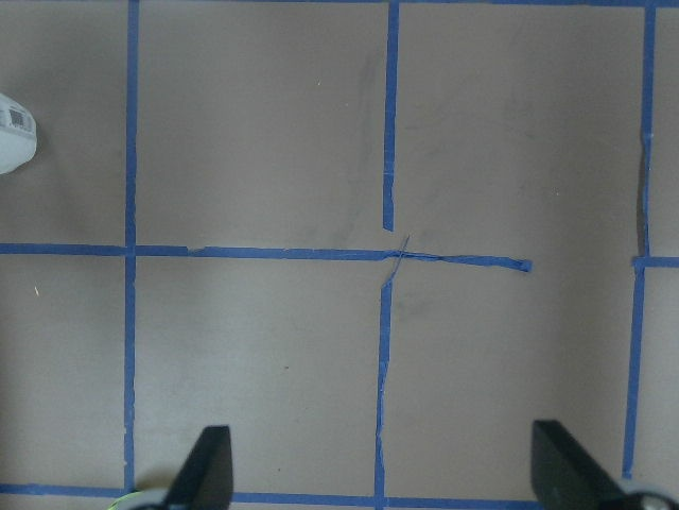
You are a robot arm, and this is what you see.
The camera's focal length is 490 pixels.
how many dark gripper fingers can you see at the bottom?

there are two dark gripper fingers.

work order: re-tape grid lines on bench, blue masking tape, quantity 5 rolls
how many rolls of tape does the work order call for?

it calls for 5 rolls.

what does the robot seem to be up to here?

it looks like it's hovering over a surface marked with a tape grid, maybe getting ready to pick up or place something.

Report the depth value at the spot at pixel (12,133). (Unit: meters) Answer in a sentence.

In this image, the depth of the spot at pixel (12,133) is roughly 0.41m.

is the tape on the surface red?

no, the tape is blue.

